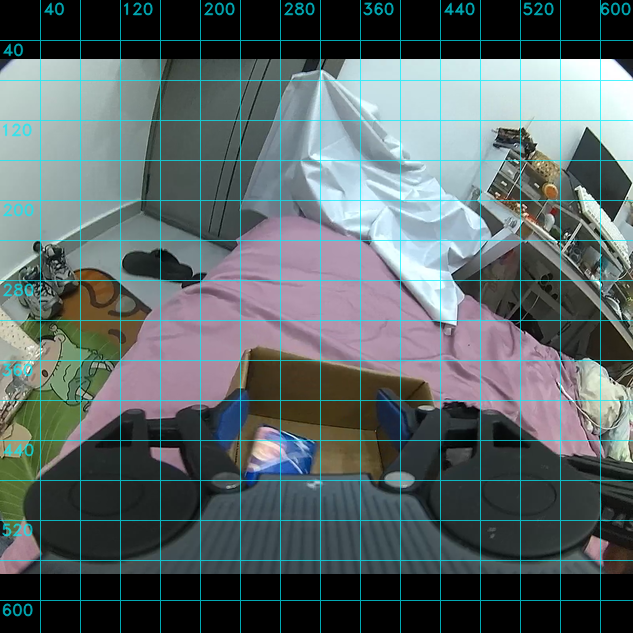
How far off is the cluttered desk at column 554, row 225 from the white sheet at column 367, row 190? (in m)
0.734 m.
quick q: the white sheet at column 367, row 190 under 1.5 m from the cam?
Yes.
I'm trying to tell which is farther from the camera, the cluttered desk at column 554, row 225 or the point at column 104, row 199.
The point at column 104, row 199.
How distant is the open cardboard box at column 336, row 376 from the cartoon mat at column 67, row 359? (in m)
0.824 m.
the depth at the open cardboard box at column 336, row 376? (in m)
0.229 m.
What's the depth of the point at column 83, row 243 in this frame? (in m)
0.945 m.
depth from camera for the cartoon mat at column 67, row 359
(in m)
0.619 m.
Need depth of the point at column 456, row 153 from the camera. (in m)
0.810 m.
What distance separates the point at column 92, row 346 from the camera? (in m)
0.688 m.
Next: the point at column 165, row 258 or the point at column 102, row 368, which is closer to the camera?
The point at column 102, row 368.
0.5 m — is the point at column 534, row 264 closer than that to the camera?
No.
